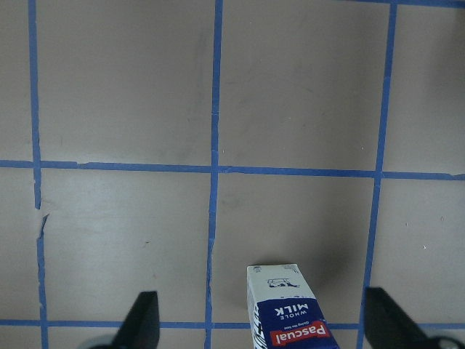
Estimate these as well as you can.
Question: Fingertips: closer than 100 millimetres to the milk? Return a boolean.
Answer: false

